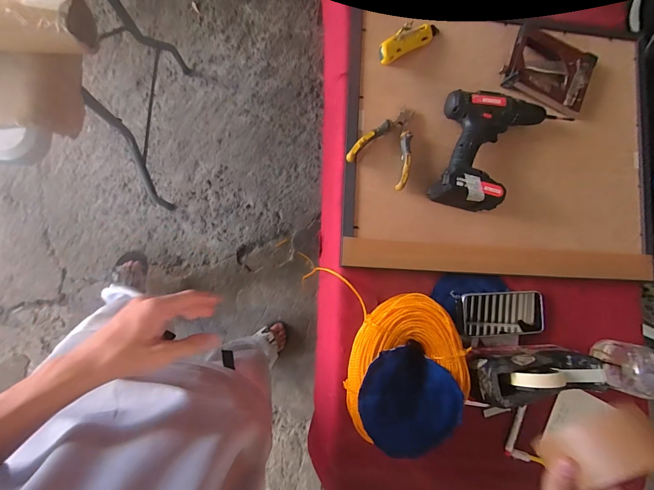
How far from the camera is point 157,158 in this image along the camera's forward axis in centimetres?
129.7

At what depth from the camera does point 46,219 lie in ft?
4.118

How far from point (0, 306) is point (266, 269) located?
100.2cm

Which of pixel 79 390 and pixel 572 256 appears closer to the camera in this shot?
pixel 79 390

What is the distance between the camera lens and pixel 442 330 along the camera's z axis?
505 mm

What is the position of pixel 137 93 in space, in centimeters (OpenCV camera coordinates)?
(-77.1, -61.9, 133.8)

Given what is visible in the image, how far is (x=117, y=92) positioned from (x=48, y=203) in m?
0.511

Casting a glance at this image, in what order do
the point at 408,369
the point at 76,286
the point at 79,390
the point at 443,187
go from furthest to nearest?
the point at 76,286 > the point at 443,187 > the point at 408,369 > the point at 79,390

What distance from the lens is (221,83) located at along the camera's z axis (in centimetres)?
137.2

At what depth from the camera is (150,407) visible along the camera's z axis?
0.363m

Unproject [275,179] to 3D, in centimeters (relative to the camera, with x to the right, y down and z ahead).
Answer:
(-21.1, -26.7, 134.8)

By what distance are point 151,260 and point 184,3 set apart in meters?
1.092

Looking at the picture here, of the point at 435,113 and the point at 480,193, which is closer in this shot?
the point at 480,193

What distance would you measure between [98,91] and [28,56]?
923 mm

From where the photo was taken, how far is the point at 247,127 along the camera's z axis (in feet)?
4.462

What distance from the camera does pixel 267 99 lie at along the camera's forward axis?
4.516 ft

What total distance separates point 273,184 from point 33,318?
1.025 m

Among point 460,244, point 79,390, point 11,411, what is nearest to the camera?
point 11,411

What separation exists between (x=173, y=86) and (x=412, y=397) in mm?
1439

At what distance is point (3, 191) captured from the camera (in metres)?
1.255

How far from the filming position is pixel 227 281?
1.296 m

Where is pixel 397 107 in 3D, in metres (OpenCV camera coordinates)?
(0.129, -0.252, 0.604)

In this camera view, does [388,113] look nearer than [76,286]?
Yes
